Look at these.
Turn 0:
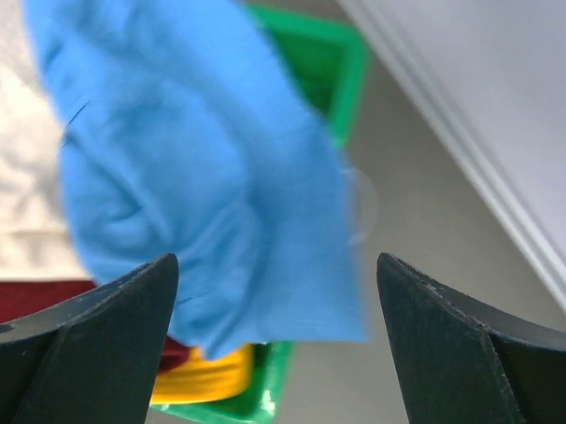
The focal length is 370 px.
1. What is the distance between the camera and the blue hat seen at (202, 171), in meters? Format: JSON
{"estimate_m": 0.200}
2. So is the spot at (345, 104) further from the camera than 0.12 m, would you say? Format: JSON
{"estimate": true}
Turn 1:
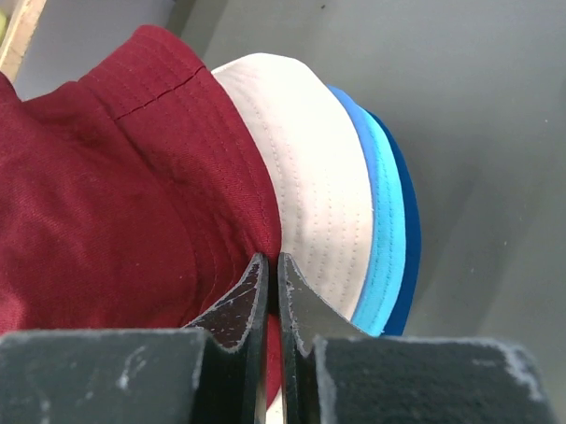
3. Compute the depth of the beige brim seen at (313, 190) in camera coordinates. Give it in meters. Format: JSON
{"estimate_m": 0.165}
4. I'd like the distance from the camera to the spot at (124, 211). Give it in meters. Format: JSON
{"estimate_m": 0.152}
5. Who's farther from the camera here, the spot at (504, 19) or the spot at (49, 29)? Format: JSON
{"estimate": "spot at (49, 29)"}
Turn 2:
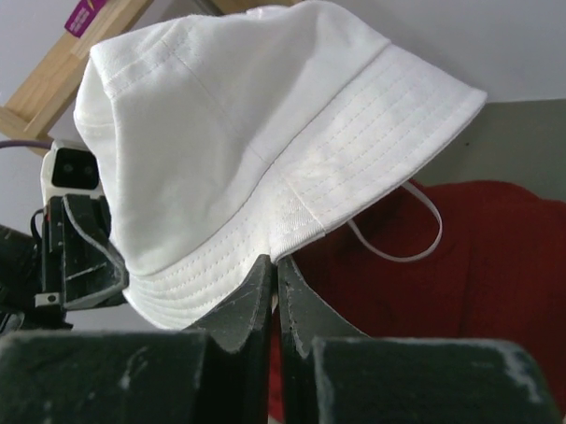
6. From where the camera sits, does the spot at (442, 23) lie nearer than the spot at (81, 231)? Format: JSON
{"estimate": false}
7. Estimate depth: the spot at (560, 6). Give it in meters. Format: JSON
{"estimate_m": 0.360}
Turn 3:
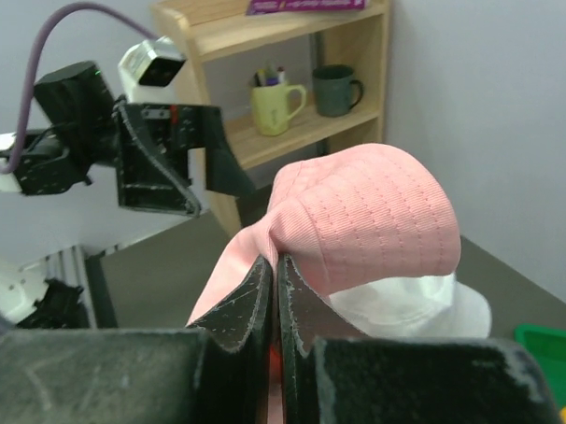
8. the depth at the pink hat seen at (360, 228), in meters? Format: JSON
{"estimate_m": 0.148}
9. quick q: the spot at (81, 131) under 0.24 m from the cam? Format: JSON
{"estimate": false}
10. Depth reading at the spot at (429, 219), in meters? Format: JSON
{"estimate_m": 0.152}
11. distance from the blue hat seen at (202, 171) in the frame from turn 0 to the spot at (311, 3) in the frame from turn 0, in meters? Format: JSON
{"estimate_m": 0.179}
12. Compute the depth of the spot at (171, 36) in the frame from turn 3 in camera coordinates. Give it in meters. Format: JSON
{"estimate_m": 0.596}
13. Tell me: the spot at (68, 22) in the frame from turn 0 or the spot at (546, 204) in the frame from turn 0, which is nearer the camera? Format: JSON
{"estimate": "spot at (68, 22) in the frame from turn 0"}
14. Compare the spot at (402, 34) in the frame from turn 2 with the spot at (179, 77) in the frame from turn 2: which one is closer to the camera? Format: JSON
{"estimate": "spot at (179, 77) in the frame from turn 2"}
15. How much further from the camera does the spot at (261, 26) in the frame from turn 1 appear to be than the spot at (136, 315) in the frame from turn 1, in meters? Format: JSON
{"estimate_m": 0.333}
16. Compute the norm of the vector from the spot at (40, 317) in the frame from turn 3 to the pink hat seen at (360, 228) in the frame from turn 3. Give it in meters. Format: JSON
{"estimate_m": 0.605}
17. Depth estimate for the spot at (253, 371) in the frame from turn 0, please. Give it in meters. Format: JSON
{"estimate_m": 0.223}
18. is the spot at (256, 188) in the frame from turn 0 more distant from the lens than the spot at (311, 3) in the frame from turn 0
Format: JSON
{"estimate": false}
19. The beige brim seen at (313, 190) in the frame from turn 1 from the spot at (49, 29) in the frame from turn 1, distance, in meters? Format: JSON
{"estimate_m": 0.677}
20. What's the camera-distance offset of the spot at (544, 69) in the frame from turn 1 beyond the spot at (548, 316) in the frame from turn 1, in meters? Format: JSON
{"estimate_m": 0.034}
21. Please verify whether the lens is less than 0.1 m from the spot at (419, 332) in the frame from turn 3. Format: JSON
{"estimate": false}
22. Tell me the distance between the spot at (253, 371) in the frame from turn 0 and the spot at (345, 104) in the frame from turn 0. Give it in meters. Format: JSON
{"estimate_m": 0.170}
